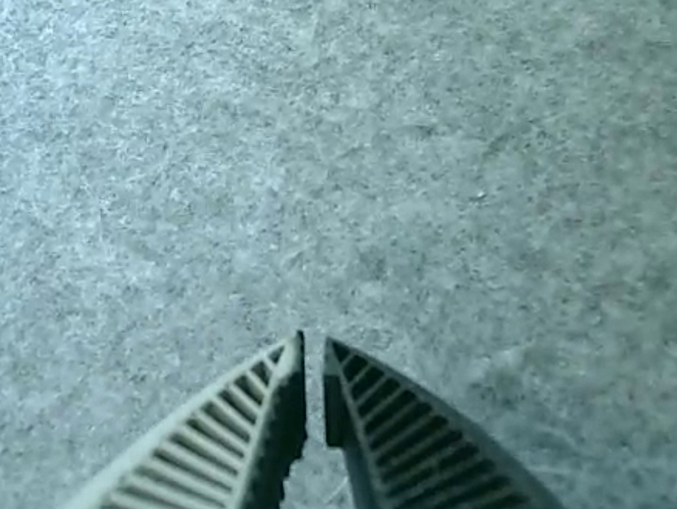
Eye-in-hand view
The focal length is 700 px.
<question>Can you estimate how far the surface at (260, 365) is from the surface at (396, 192)? Answer in a sentence.</question>
<answer>The Euclidean distance from the surface at (396, 192) to the surface at (260, 365) measures 3.6 inches.</answer>
<question>Report the depth value at the surface at (260, 365). Answer in a sentence.</question>
<answer>The camera sees the surface at (260, 365) at a depth of 4.9 inches.</answer>
<question>depth of the surface at (393, 274)
Answer in a sentence.</question>
<answer>Measured from the camera, the surface at (393, 274) is 7.5 inches away.</answer>
<question>How far away does the surface at (396, 192) sit from the point where this was shot? Answer in a sentence.</question>
<answer>From where the picture was taken, the surface at (396, 192) is about 8.0 inches away.</answer>
